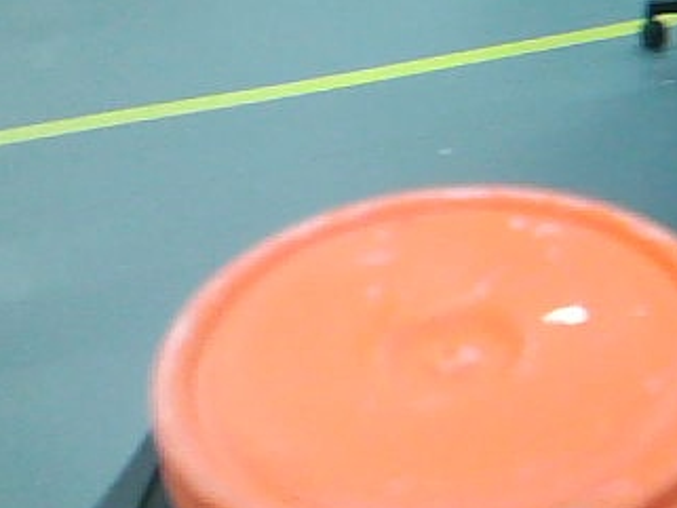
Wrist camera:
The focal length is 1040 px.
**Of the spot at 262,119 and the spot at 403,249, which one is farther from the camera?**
The spot at 262,119.

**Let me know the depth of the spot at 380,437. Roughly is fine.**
Approximately 7 centimeters.

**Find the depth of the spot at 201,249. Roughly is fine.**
Approximately 174 centimeters.

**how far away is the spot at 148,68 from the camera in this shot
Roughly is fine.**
Approximately 225 centimeters.

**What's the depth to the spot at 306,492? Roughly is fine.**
Approximately 7 centimeters.

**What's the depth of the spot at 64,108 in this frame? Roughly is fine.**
Approximately 216 centimeters.

